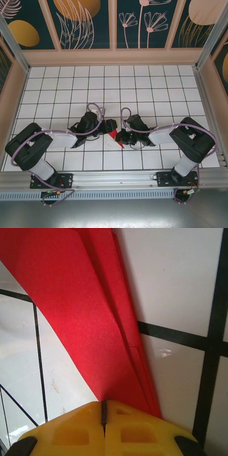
Relative to the gripper's current aim, how far over and up or down is the long tapering wedge @ <73, 291>? Left by 1.2 cm / up by 4.9 cm.
How far in the gripper's pointing direction does the long tapering wedge @ <73, 291> lie beyond the fingertips? 1.5 cm.
